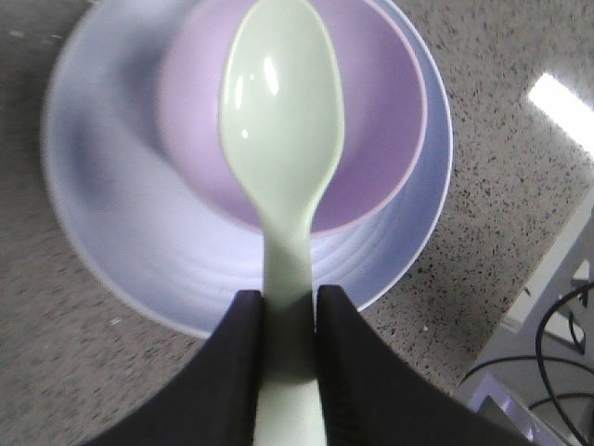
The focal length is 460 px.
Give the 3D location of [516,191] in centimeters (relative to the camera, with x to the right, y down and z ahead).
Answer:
(15.0, -0.7, 30.0)

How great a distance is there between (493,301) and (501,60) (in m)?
0.159

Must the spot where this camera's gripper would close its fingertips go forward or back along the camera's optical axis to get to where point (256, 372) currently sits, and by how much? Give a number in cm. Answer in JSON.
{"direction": "back", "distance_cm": 2.9}

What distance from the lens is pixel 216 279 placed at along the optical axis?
0.254 metres

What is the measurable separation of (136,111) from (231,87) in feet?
0.440

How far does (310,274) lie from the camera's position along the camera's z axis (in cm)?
11.7

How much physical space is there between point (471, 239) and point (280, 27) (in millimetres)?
199

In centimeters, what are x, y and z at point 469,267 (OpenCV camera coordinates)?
(11.5, 4.0, 29.0)

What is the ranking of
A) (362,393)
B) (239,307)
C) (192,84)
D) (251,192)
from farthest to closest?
(192,84) > (251,192) > (239,307) > (362,393)

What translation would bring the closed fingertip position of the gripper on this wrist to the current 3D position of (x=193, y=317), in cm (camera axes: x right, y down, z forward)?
(-4.9, 3.0, 12.1)

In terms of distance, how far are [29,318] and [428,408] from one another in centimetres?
24.7

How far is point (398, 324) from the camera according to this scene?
27.8cm

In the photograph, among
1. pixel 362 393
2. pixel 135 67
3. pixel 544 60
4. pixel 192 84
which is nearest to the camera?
pixel 362 393

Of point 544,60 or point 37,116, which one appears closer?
point 37,116

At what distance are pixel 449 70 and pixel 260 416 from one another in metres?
0.266

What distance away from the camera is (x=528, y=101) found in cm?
30.8

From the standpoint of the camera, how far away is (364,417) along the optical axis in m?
0.064

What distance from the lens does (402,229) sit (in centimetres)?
27.2

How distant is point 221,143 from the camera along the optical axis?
0.139 metres

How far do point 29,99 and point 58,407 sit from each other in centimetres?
17.1

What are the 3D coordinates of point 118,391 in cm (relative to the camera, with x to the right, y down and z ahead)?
(-9.2, 10.3, 25.3)

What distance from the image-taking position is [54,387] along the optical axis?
249mm

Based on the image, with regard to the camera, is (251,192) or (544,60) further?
(544,60)

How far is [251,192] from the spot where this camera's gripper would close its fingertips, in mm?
37

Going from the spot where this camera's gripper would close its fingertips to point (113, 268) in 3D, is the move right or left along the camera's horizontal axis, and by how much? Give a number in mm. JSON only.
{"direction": "left", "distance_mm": 90}

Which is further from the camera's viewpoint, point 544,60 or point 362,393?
point 544,60

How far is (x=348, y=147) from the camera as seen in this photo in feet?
0.893
